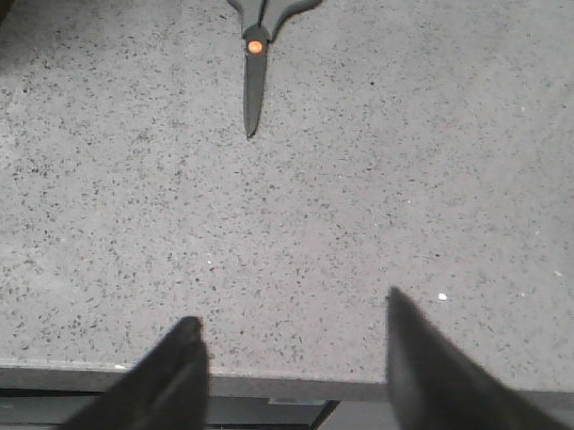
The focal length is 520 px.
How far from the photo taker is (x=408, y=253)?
0.305 metres

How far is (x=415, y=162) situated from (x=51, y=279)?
227 millimetres

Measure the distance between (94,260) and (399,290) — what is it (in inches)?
6.47

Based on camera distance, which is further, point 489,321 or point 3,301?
point 489,321

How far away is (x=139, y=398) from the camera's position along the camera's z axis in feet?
0.266

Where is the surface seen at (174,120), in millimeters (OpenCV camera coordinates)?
(-72, -61, 337)

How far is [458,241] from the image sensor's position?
0.314 meters

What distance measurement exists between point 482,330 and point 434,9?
284 mm

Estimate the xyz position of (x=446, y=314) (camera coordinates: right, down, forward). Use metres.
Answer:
(0.087, 0.054, 0.287)

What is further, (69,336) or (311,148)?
(311,148)

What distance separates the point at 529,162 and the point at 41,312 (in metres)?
0.312

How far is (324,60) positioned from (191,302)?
212 millimetres

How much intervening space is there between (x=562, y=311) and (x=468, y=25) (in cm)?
25.3

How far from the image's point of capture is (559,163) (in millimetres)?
360

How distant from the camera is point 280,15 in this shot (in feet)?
1.305

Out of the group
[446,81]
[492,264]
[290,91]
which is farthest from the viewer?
[446,81]

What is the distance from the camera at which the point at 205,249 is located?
28.9cm

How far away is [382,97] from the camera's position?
0.374 metres

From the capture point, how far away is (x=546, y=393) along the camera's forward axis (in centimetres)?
27.3

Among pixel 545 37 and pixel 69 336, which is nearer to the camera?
pixel 69 336

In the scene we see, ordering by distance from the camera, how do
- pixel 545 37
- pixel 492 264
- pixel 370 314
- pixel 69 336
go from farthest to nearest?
pixel 545 37
pixel 492 264
pixel 370 314
pixel 69 336

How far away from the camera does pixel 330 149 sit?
34.1 centimetres

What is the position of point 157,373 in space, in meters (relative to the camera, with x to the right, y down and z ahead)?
(-0.022, 0.026, 0.088)
